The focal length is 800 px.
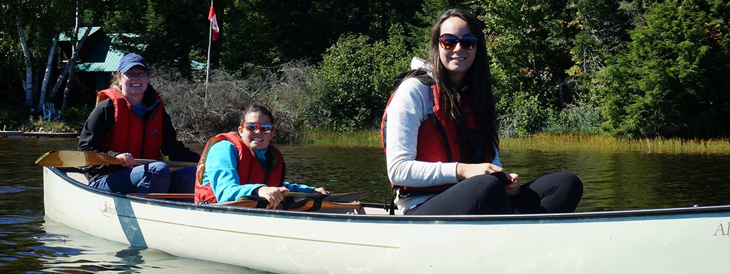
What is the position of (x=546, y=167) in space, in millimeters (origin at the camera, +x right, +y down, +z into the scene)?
(2766, 464, 12130)

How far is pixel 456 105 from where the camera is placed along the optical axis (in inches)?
142

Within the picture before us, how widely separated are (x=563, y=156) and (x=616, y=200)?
684 centimetres

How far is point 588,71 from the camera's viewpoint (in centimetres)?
2315

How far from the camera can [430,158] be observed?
11.9 feet

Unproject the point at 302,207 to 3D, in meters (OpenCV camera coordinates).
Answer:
(-0.39, 0.43, 4.91)

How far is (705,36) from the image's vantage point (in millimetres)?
19430

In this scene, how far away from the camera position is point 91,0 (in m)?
26.4

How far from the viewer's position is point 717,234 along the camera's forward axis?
321cm

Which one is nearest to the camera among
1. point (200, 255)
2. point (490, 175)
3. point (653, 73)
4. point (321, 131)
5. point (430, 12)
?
point (490, 175)

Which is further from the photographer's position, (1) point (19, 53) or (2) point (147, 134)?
(1) point (19, 53)

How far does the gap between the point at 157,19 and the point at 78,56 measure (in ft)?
13.9

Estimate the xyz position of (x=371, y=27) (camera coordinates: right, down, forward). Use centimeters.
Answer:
(31, -499, 3629)

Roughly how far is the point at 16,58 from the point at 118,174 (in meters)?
22.5

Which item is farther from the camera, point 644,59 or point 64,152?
point 644,59

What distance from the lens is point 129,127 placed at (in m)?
6.06

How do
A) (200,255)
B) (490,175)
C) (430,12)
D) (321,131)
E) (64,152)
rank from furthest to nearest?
1. (430,12)
2. (321,131)
3. (64,152)
4. (200,255)
5. (490,175)

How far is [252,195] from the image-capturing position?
181 inches

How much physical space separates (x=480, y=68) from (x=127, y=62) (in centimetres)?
318

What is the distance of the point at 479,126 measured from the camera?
147 inches

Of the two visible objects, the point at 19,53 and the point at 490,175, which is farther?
the point at 19,53

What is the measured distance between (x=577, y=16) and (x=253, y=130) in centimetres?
2057

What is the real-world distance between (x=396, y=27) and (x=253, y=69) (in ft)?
18.7
